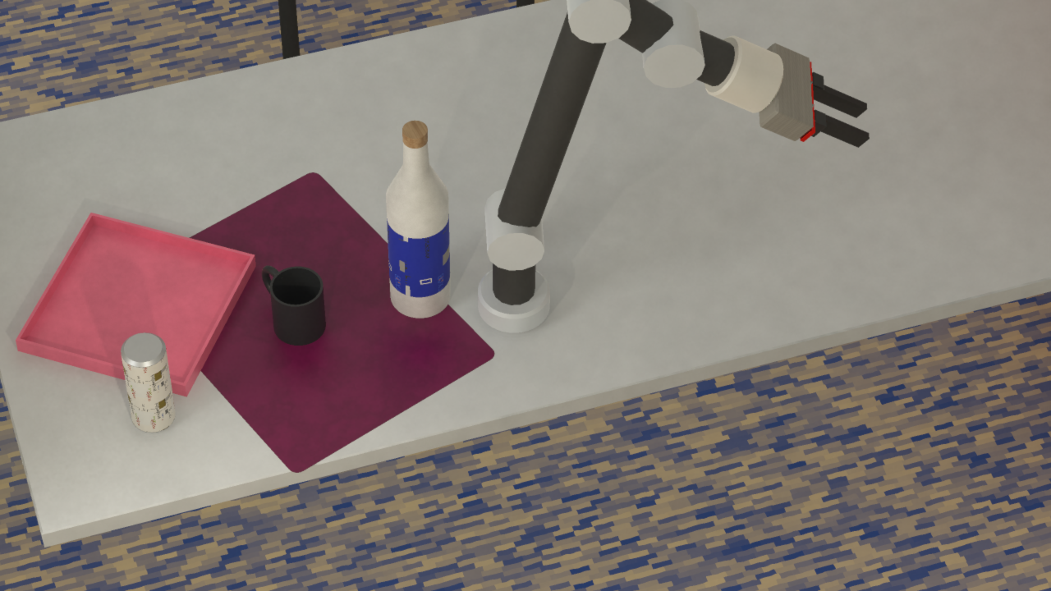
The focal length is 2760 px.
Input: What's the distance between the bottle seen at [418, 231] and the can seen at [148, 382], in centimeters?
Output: Roughly 37 cm.
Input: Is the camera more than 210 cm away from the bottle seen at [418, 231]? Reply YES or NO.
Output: YES.
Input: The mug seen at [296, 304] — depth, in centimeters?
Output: Roughly 347 cm.
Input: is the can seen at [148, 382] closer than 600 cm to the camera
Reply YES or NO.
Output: YES.
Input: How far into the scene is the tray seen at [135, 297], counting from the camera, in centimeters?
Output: That's 348 cm.
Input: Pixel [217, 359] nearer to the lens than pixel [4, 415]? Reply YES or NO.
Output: YES.
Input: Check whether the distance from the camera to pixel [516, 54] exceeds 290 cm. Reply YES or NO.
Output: YES.
